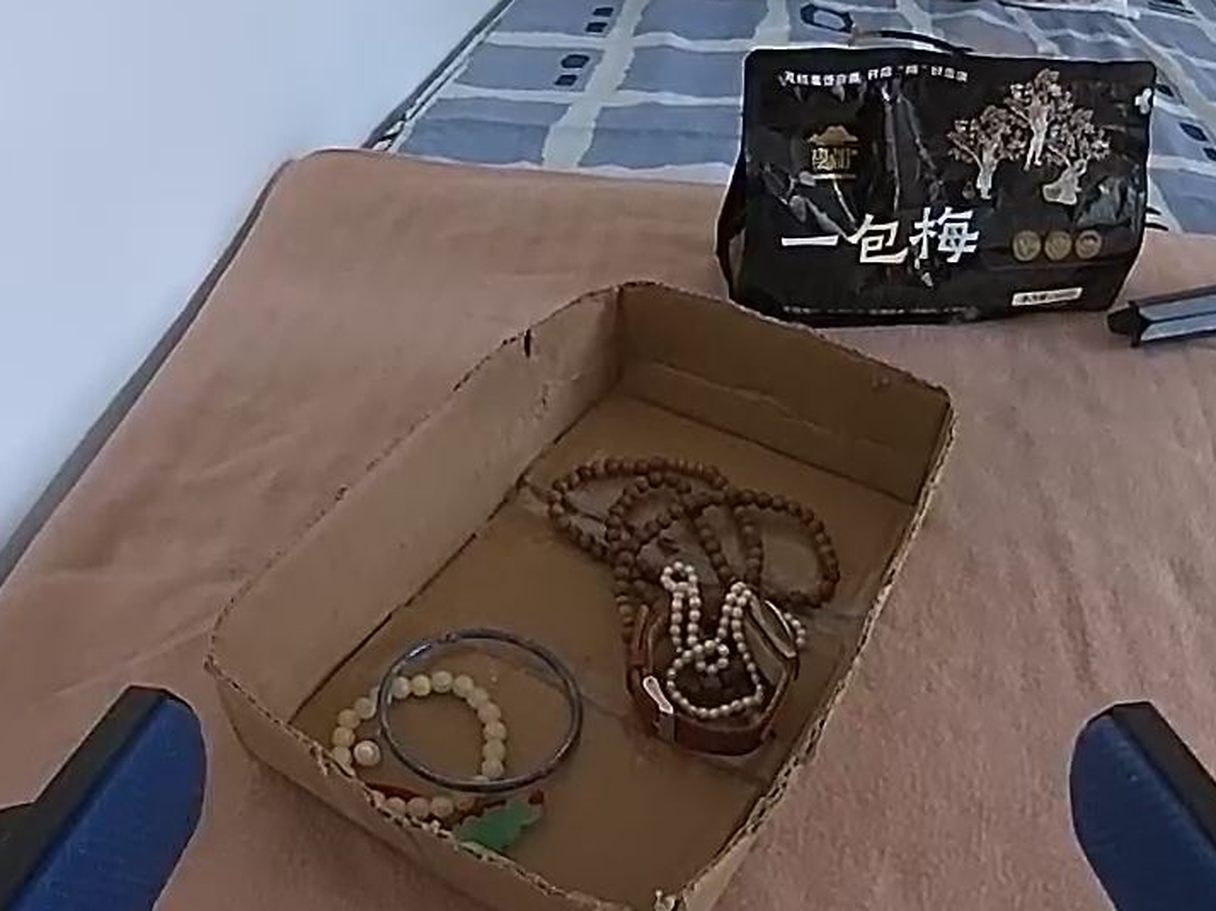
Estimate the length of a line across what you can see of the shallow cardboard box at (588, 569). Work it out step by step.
Real span ≈ 18.4 cm
Endpoints: (395, 447), (822, 717)
Apparent span = √((822 − 395)² + (717 − 447)²) = 505 px
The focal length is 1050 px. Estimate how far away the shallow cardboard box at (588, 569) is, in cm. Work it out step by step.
Depth = focal length × real span / apparent span = 1050 × 18.4 / 505 = 38.3 cm
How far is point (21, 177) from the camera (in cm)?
41.0
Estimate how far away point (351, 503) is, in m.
0.358
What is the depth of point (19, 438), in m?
0.428
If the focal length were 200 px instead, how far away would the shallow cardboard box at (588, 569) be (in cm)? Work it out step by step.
Depth = focal length × real span / apparent span = 200 × 18.4 / 505 = 7.3 cm
